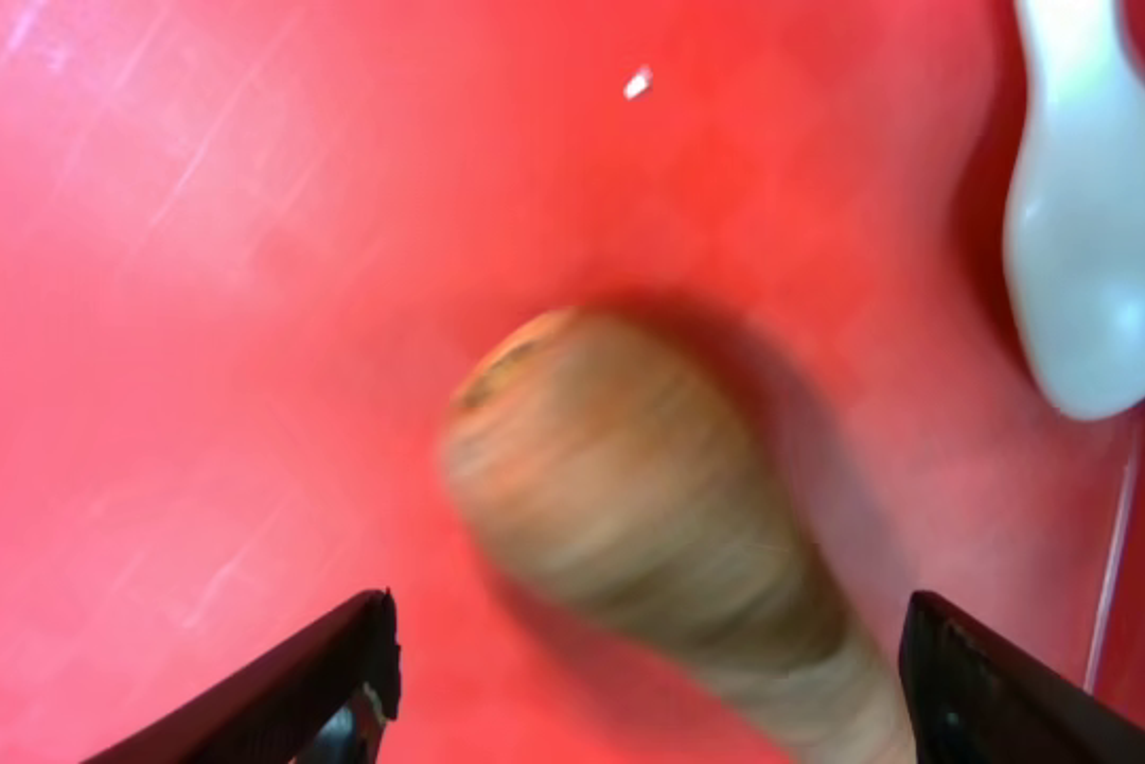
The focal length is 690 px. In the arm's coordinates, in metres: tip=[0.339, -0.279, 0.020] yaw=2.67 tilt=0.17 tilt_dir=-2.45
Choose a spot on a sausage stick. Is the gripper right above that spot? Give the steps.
Sausage stick: at (654, 554)
Spot straight below the gripper: (642, 565)
Error right in the picture ≈ 0.001 m
Error up in the picture ≈ 0.002 m
Picture right, in the arm's axes = (cos(yaw), sin(yaw)) = (cos(2.67), sin(2.67)) = (-0.891, 0.454)
Picture up, in the arm's axes = (-sin(yaw), cos(yaw)) = (-0.454, -0.891)
Move = error right × picture right + error up × picture up = 0.001 × (-0.891, 0.454) + 0.002 × (-0.454, -0.891) = (-0.002, -0.001) m
Target = tip + move = (0.339, -0.279) + (-0.002, -0.001) = (0.337, -0.280) m
Distance to move = √((-0.002)² + (-0.001)²) = 0.002 m
Lined up (within 0.02 m)? 0.002 < 0.02, so yes
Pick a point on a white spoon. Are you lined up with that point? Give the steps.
White spoon: at (1118, 234)
Spot straight below the gripper: (642, 565)
Error right in the picture ≈ 0.069 m
Error up in the picture ≈ 0.053 m
Picture right, in the arm's axes = (cos(yaw), sin(yaw)) = (cos(2.67), sin(2.67)) = (-0.891, 0.454)
Picture up, in the arm's axes = (-sin(yaw), cos(yaw)) = (-0.454, -0.891)
Move = error right × picture right + error up × picture up = 0.069 × (-0.891, 0.454) + 0.053 × (-0.454, -0.891) = (-0.086, -0.016) m
Target = tip + move = (0.339, -0.279) + (-0.086, -0.016) = (0.253, -0.295) m
Distance to move = √((-0.086)² + (-0.016)²) = 0.087 m
Lined up (within 0.02 m)? 0.087 ≥ 0.02, so no
